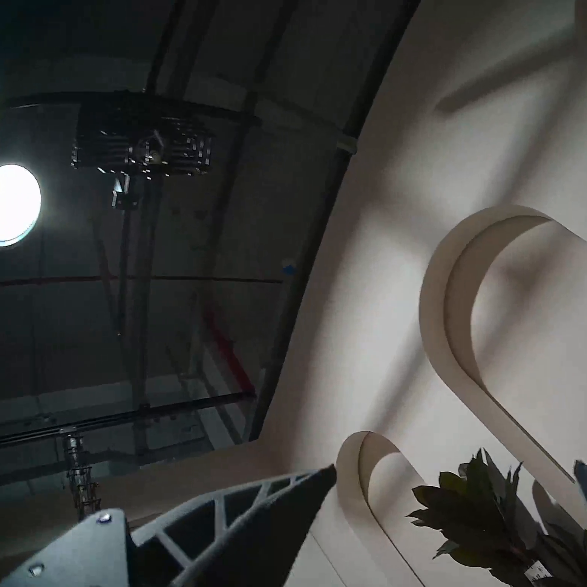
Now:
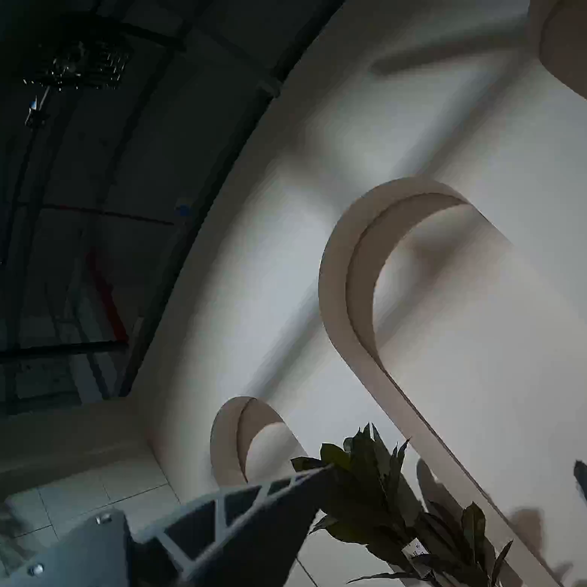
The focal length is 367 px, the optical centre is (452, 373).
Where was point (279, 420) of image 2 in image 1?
[396, 451]
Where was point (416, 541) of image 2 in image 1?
[538, 563]
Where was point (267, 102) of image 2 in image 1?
[347, 160]
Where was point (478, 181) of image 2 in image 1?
[558, 197]
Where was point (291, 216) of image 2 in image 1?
[387, 262]
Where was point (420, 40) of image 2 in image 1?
[477, 71]
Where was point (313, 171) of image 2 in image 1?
[400, 217]
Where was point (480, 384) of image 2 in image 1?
out of view
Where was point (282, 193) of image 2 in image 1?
[375, 241]
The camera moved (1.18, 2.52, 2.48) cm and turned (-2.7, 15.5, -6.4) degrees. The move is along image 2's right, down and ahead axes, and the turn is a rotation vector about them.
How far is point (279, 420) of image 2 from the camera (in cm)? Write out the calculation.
Same point in image 1: (396, 451)
Lens distortion: small
With the camera's turn undone = (396, 451) rotated by (2.7, -15.5, 6.4) degrees = (280, 426)
Parallax in y = 426 - 420 = 6 px, too small to triangulate
Depth ≈ 200.1 cm
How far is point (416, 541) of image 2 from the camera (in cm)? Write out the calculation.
Same point in image 1: (538, 563)
Lens distortion: too large to triangulate
Depth ≈ 131.4 cm
